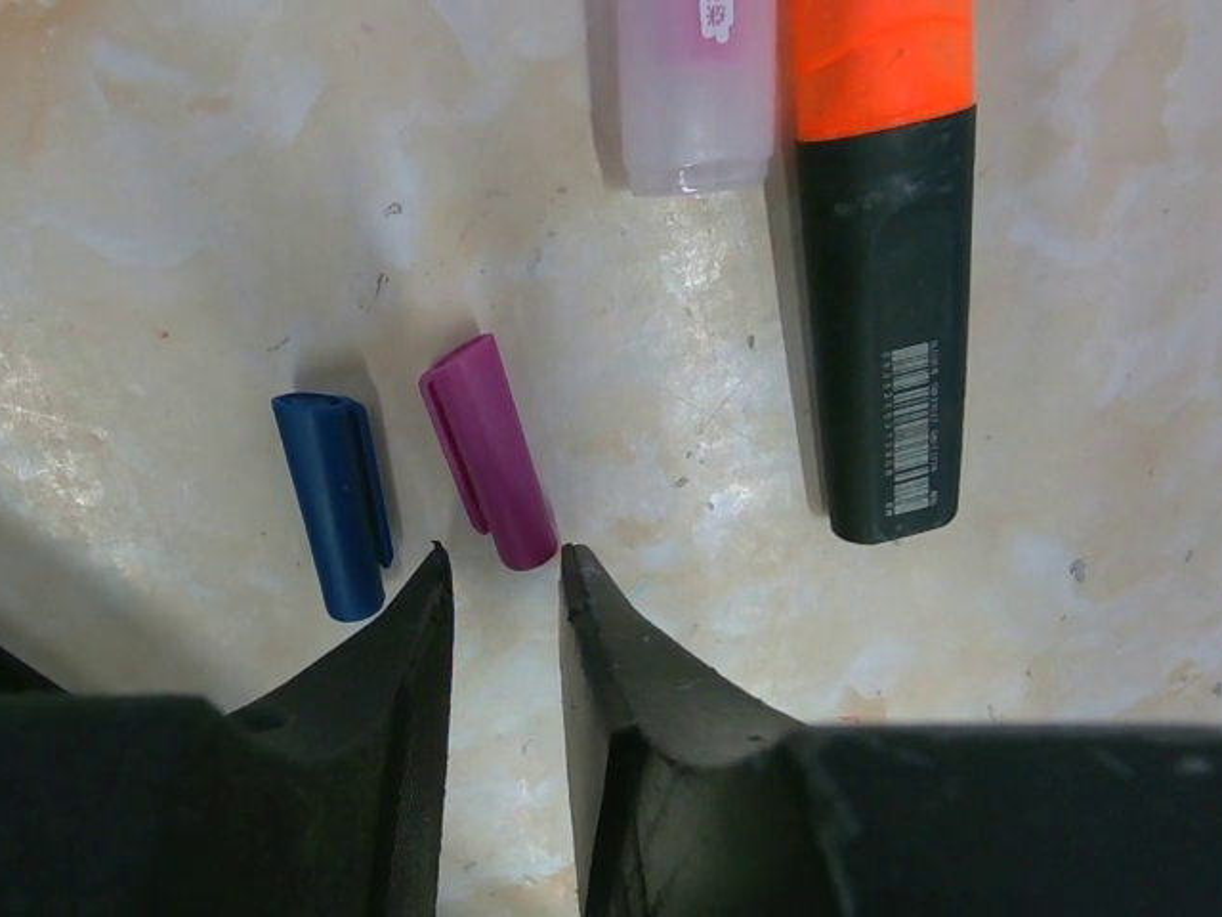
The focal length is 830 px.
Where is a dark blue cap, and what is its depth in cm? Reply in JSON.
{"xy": [327, 438], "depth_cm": 13.4}
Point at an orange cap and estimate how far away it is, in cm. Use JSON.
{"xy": [883, 65], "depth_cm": 11.8}
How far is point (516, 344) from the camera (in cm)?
14.3
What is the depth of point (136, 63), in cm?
12.1
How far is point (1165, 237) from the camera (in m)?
0.149
